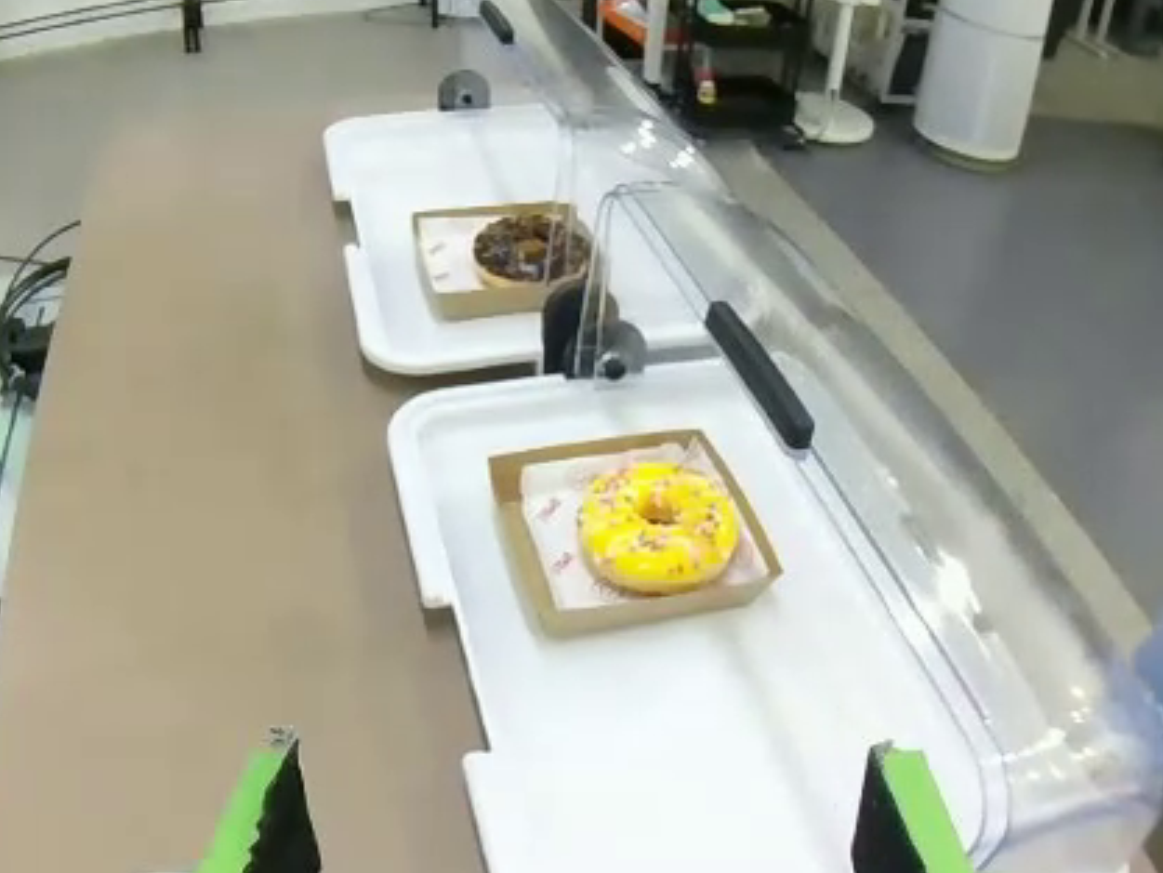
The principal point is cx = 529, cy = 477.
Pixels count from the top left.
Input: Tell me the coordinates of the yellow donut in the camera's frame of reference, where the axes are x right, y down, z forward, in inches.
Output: (2.8, 1.0, 22.5)
